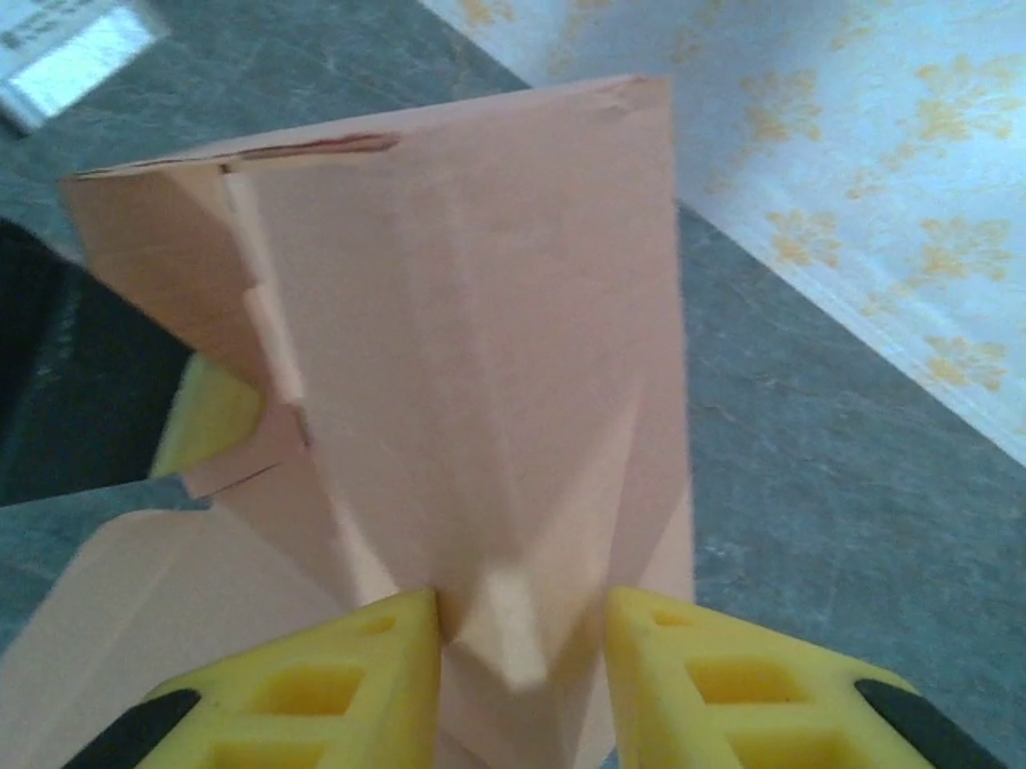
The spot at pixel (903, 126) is 0.132 meters above the table.
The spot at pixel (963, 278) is 0.083 meters above the table.
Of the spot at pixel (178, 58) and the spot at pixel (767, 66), the spot at pixel (767, 66) is higher.
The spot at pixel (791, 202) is 0.052 meters above the table.
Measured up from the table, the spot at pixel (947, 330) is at 0.048 meters.
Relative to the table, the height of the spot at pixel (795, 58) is 0.125 meters.
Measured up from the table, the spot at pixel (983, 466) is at 0.000 meters.
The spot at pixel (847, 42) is 0.148 meters above the table.
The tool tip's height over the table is 0.224 meters.
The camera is 0.319 meters above the table.
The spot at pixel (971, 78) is 0.169 meters above the table.
